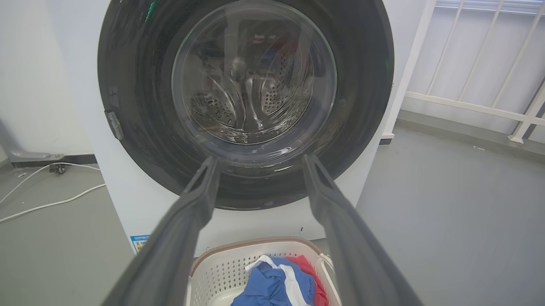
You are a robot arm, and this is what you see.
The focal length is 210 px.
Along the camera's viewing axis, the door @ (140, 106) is 13.3 inches out.
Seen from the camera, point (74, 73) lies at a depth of 12.1 inches.
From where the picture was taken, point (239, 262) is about 19.8 inches away.
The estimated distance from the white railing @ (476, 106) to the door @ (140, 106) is 82.0 inches.
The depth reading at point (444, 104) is 62.5 inches.
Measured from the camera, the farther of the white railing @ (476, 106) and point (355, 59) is the white railing @ (476, 106).
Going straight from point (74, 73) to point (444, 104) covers 83.0 inches.
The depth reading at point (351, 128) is 16.7 inches.
